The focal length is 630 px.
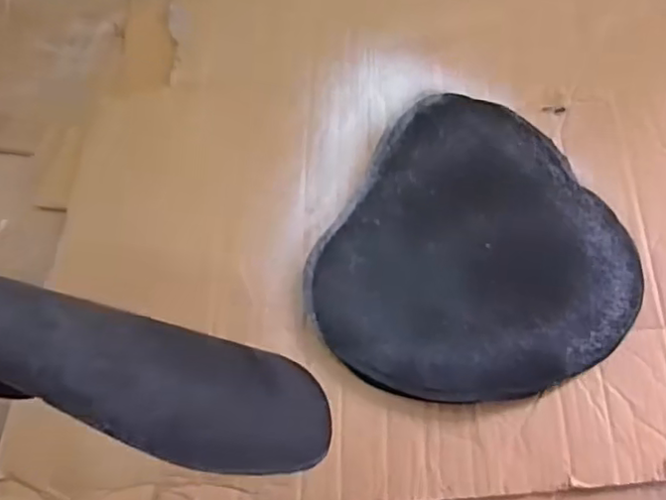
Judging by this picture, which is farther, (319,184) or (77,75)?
(77,75)

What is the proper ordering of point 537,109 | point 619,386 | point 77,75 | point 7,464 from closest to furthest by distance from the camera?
point 619,386 < point 7,464 < point 537,109 < point 77,75

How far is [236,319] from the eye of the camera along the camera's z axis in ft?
2.332

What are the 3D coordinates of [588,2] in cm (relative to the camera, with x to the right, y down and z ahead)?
(34.9, -33.8, 80.3)

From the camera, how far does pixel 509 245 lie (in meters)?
0.676

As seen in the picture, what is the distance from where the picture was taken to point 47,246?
2.617 feet

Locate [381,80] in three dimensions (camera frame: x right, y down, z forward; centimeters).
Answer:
(7.0, -22.0, 82.6)

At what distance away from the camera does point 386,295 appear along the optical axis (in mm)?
683

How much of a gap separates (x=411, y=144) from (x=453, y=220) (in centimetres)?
11.4

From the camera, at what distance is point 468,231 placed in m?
0.688

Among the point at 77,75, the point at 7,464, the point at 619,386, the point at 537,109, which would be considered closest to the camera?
the point at 619,386

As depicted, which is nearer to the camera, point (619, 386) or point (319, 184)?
point (619, 386)

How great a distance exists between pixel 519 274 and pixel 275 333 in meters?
0.271

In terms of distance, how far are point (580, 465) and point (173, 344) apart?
1.403 ft

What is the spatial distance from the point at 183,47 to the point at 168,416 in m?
0.701

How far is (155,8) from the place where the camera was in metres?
0.943

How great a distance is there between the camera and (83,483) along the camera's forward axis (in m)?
0.653

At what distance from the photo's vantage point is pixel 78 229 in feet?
2.604

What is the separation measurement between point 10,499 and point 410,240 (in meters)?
0.448

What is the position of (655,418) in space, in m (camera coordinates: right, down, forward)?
(0.325, 0.171, 0.574)

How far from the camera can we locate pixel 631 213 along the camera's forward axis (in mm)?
676

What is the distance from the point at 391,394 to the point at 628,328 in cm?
26.0
